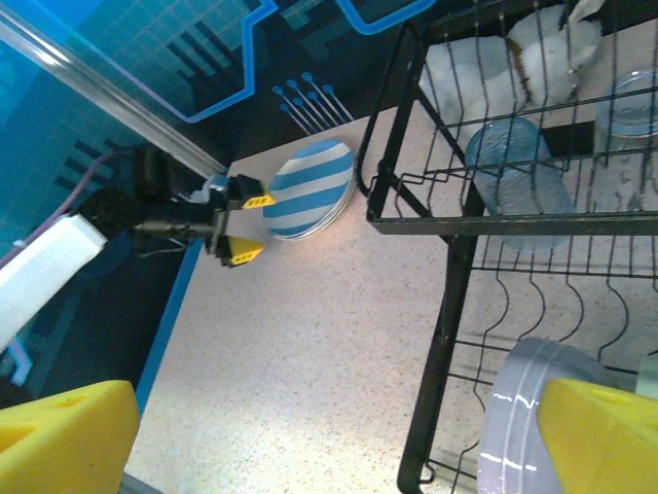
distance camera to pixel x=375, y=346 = 540 mm
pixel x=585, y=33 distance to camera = 462 mm
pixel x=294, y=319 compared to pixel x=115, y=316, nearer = pixel x=294, y=319
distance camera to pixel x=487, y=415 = 272 mm
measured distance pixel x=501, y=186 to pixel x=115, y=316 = 794 mm
